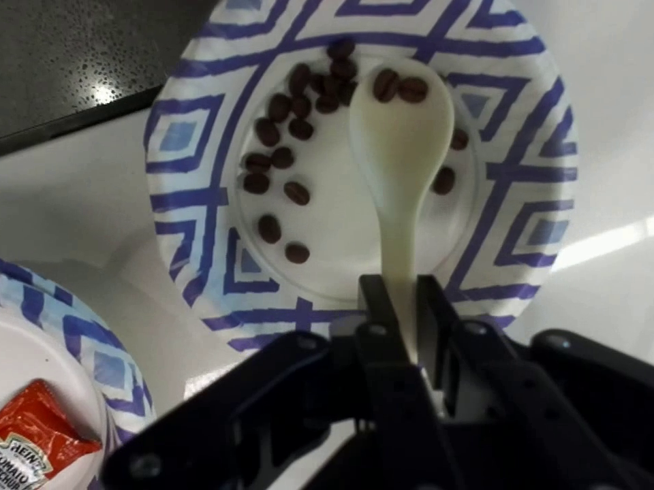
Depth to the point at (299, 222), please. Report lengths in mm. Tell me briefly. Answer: Looks like 204 millimeters.
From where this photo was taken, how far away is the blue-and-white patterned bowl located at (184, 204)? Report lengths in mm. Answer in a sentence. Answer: It's about 168 millimeters away.
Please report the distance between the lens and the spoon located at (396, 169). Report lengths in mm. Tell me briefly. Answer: Around 167 millimeters.
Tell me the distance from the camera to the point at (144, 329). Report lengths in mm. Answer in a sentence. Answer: The depth is 202 millimeters.
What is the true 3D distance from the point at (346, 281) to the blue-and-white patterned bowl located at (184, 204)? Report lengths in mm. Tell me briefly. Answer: About 76 millimeters, straight-line.
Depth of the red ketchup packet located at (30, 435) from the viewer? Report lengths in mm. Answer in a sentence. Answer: I'd say 193 millimeters.
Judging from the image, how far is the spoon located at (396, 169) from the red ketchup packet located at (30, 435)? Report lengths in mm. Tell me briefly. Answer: About 174 millimeters, straight-line.
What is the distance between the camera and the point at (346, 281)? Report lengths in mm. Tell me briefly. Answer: Depth: 210 millimeters.
